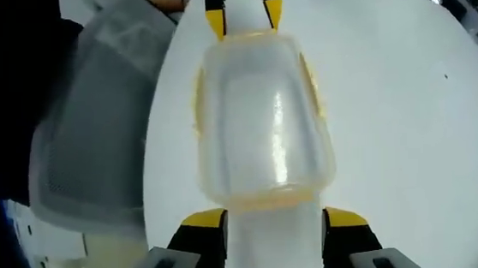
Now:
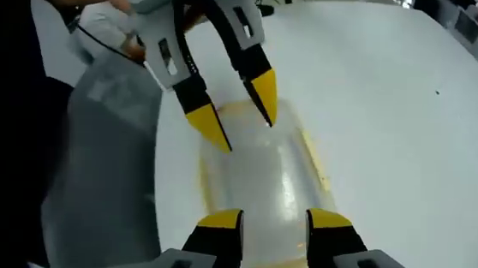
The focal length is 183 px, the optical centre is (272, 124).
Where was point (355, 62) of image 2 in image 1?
[369, 29]
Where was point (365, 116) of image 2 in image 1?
[372, 75]
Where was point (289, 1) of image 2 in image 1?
out of view
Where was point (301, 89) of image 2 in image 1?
[312, 41]
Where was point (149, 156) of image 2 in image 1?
[152, 90]
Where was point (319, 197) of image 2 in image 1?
[316, 141]
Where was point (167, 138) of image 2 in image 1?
[173, 72]
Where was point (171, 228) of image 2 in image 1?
[160, 158]
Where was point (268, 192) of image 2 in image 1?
[264, 127]
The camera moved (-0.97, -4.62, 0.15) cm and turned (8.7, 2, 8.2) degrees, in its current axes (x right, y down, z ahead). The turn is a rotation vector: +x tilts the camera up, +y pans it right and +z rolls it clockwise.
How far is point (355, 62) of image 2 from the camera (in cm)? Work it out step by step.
Match in image 1: (369, 29)
Lens distortion: too large to triangulate
Estimated depth ≈ 34.0 cm
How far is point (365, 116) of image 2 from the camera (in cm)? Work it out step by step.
Match in image 1: (372, 75)
Lens distortion: too large to triangulate
Estimated depth ≈ 26.8 cm
